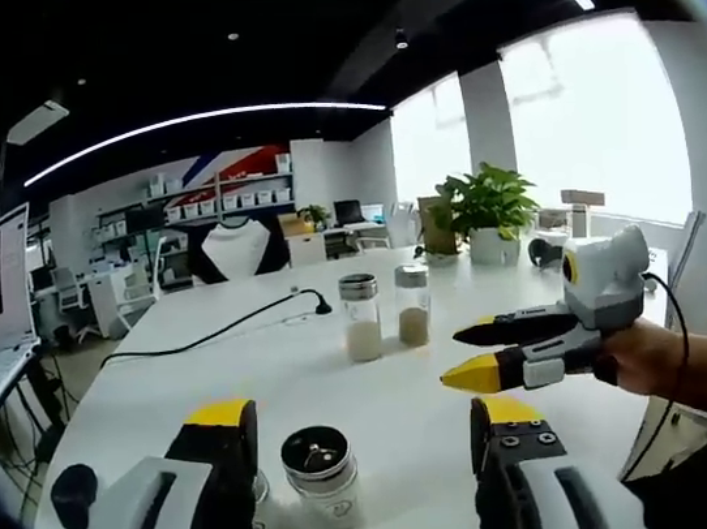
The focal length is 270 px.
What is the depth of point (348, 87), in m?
3.201
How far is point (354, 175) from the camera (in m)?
5.365
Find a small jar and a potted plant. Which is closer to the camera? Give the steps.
Small jar: at (359, 287), depth ≈ 37.0 cm
Potted plant: at (485, 206), depth ≈ 83.4 cm
Comparison: 37.0 < 83.4
Answer: small jar
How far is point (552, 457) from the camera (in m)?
0.056
